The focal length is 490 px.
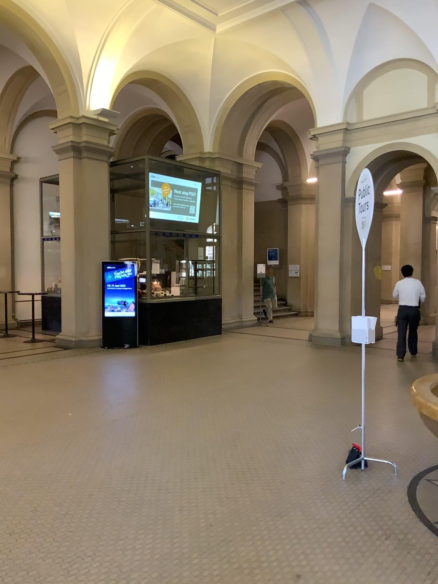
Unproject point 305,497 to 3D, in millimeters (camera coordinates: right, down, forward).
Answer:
(625, 1510, 3463)

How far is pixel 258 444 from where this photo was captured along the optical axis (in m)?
4.47

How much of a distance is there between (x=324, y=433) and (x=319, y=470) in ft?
2.76

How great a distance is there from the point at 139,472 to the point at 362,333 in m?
2.12

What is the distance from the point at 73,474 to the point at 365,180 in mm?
3326

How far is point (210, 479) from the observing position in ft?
12.3

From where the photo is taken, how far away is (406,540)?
2941 mm

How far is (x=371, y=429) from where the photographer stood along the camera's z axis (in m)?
4.90

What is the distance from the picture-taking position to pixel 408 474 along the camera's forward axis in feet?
12.6

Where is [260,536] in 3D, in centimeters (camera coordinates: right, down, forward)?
(26, 154, 298)

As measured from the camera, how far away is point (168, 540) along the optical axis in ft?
9.63

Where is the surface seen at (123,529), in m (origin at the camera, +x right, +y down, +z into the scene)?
(-0.60, 1.54, 3.06)

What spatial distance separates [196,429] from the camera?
489cm

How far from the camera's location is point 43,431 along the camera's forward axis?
476 cm

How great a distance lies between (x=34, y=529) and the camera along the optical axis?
3.04m
